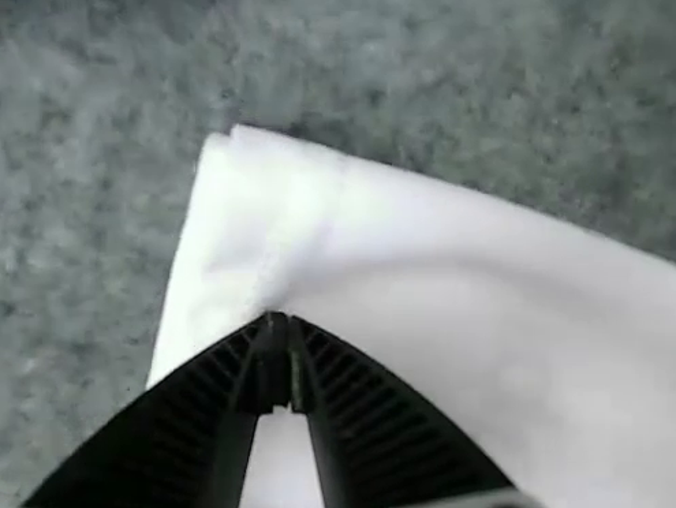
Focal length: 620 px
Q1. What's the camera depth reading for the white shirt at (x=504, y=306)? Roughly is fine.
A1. 12 cm

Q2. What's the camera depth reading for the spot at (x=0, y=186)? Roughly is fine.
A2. 11 cm

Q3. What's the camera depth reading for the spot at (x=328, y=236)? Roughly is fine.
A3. 11 cm

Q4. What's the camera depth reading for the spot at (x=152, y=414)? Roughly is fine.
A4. 10 cm

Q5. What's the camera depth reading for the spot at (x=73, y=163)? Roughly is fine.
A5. 11 cm

